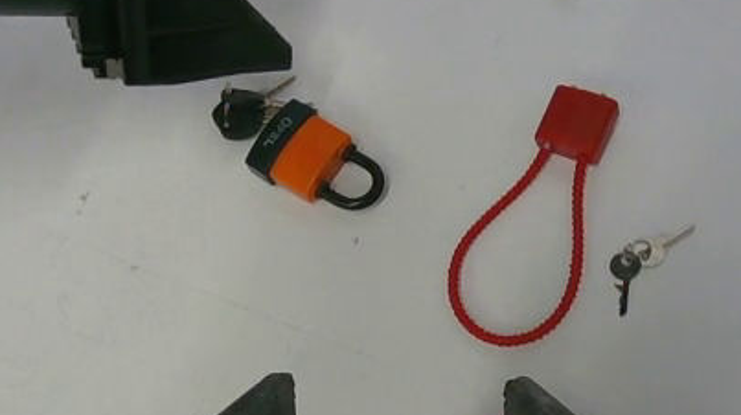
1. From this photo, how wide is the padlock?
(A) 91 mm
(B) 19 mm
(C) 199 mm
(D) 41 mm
(D)
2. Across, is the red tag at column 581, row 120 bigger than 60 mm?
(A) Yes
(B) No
(B)
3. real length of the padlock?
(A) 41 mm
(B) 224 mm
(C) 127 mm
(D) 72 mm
(D)
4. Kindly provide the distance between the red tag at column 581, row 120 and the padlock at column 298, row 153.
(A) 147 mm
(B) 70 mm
(A)
